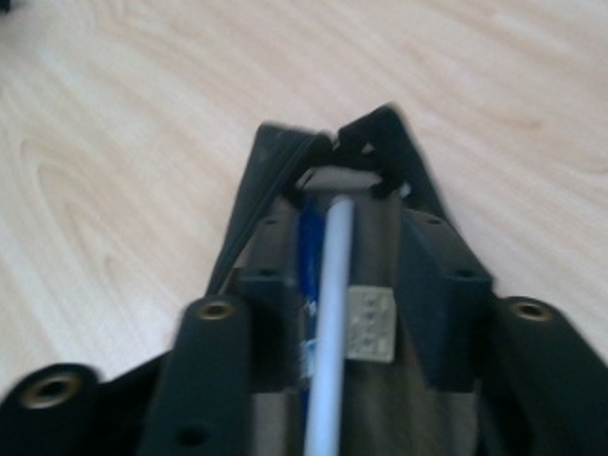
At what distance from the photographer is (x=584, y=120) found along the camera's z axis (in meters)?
0.227

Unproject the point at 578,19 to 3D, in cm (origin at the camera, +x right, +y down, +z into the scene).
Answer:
(17.5, -13.2, 25.9)

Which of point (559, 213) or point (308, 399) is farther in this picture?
point (559, 213)

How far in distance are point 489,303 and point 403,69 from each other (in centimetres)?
21.9

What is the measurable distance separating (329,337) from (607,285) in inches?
5.15

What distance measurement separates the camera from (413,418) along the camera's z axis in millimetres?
174

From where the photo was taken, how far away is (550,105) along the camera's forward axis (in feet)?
0.768

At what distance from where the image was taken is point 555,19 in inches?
10.29

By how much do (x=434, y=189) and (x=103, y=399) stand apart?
0.457 feet

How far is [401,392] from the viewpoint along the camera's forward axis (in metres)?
0.179

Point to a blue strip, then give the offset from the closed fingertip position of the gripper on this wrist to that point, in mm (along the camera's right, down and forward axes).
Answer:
[312,247], offset (-5, 4, 96)

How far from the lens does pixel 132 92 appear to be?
0.924ft

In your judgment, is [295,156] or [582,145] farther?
[582,145]

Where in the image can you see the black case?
[285,190]

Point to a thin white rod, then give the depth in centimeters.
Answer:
(331, 314), 18.2 centimeters

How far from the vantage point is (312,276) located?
7.89 inches

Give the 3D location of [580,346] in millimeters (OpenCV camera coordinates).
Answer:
(42, 18, 62)

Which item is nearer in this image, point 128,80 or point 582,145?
point 582,145

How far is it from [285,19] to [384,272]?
20.0cm

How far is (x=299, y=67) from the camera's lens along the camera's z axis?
0.271 metres
